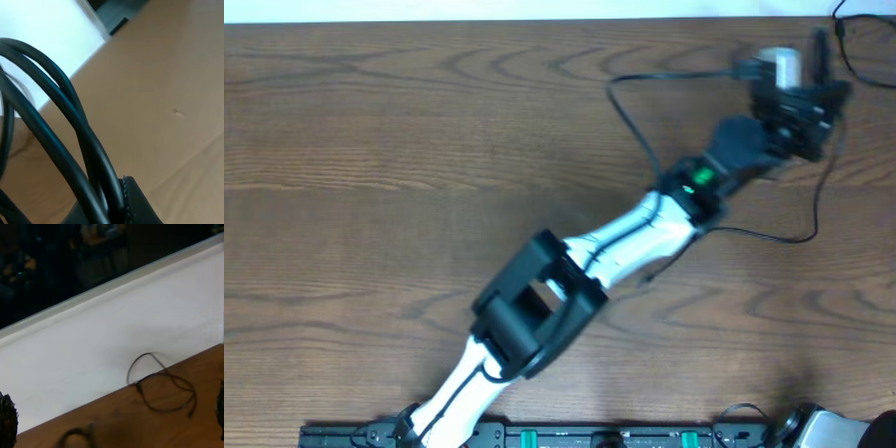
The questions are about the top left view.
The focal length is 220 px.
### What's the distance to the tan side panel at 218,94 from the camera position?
554 mm

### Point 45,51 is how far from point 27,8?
130 mm

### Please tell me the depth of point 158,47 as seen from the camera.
611 mm

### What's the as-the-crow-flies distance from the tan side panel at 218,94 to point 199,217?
322 mm

